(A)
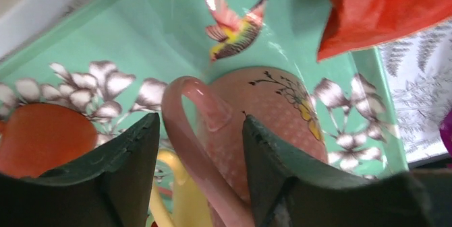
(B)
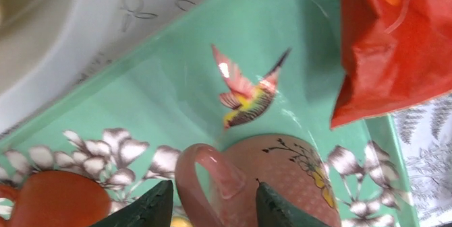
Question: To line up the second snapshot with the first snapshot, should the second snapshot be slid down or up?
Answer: up

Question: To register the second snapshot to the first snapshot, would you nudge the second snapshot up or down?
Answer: up

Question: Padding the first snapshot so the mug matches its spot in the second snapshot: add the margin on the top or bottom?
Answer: top

